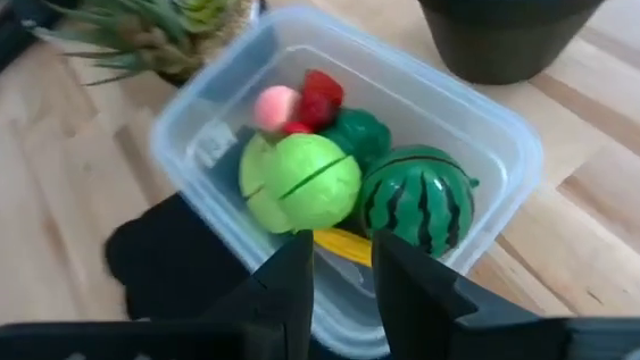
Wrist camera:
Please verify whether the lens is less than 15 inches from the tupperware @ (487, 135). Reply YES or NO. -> YES
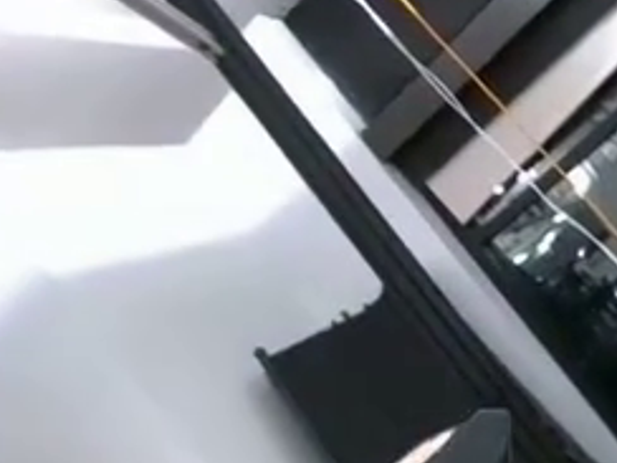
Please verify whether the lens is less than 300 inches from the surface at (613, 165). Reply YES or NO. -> YES
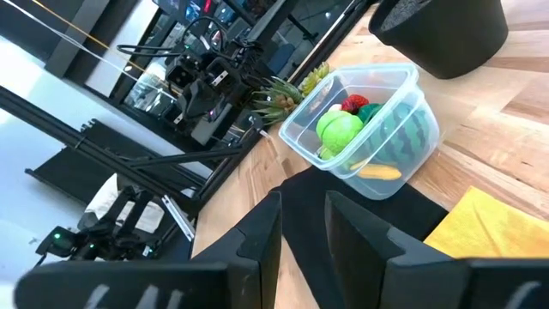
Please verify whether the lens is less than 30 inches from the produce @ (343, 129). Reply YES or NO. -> YES
